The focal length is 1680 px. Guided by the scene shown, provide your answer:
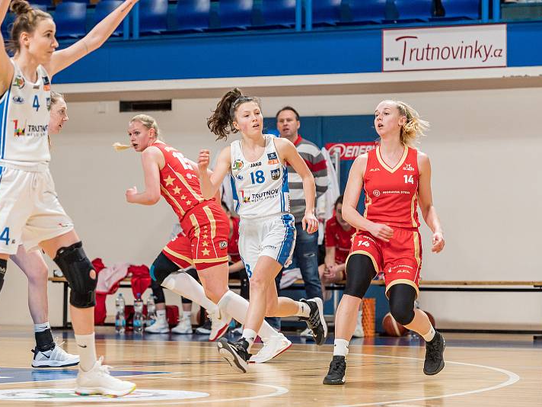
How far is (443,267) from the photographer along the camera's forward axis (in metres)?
20.4

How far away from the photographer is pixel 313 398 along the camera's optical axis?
7598 millimetres

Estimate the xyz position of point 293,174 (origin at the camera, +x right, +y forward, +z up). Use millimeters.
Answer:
(218, 16311, 277)

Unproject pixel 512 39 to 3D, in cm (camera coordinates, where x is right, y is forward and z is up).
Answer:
(266, 1854, 181)

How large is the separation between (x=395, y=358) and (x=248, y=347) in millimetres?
3271

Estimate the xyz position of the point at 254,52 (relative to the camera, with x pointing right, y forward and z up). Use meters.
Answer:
(-0.19, 19.85, 1.78)

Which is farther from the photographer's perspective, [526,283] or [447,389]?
[526,283]

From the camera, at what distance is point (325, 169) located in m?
16.4

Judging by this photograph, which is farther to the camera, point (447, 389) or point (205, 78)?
point (205, 78)

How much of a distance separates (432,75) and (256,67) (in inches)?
85.5

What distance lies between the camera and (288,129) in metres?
16.0

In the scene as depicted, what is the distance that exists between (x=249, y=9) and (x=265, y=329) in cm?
1006

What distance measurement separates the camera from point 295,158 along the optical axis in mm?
10732

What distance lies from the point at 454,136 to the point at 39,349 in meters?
10.6

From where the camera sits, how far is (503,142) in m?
20.2

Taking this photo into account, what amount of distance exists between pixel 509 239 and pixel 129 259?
5150mm

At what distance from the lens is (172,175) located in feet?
40.4

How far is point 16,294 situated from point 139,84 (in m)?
4.04

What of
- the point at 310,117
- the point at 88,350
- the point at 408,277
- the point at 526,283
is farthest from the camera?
the point at 310,117

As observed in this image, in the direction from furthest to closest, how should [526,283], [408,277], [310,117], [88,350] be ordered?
[310,117], [526,283], [408,277], [88,350]

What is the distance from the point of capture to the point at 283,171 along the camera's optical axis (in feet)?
35.2

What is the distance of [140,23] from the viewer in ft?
71.1

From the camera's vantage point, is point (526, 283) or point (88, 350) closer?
point (88, 350)
